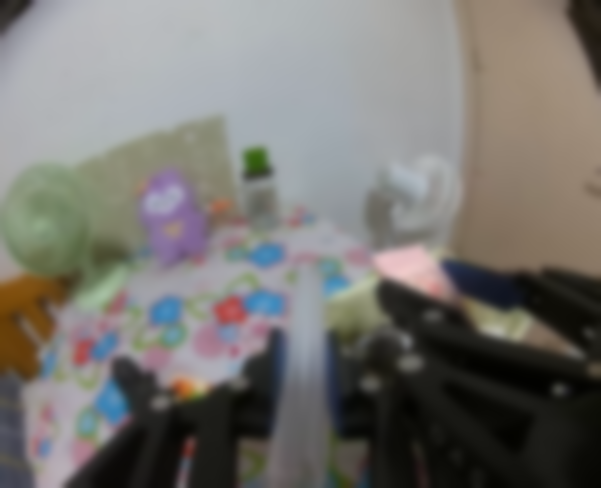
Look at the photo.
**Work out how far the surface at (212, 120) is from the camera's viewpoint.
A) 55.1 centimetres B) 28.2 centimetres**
A

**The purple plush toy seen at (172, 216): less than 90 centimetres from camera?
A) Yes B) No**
A

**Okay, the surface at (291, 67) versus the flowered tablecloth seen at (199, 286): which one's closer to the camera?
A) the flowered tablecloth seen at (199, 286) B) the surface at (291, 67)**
A

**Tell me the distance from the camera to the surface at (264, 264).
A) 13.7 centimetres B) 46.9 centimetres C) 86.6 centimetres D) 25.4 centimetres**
B

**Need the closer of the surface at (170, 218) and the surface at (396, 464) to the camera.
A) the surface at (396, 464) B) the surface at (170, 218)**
A

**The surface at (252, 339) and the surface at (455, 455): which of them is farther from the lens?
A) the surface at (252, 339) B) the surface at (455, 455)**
A

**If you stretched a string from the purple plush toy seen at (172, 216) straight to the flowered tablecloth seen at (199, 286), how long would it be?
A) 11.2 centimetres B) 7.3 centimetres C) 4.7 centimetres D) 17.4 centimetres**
D

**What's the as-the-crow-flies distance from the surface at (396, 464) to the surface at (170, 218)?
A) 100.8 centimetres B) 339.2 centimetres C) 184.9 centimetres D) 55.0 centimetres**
D

